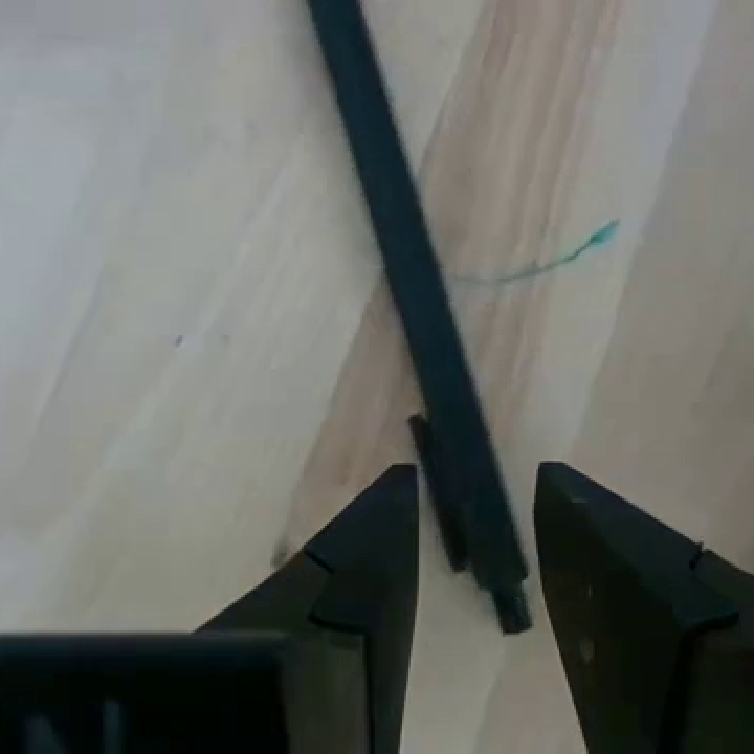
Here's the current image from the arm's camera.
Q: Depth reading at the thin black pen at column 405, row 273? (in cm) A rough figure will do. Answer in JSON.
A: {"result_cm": 13}
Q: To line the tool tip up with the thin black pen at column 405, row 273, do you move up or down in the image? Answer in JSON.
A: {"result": "up"}
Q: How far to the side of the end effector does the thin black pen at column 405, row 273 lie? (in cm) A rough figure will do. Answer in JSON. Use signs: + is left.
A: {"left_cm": 1}
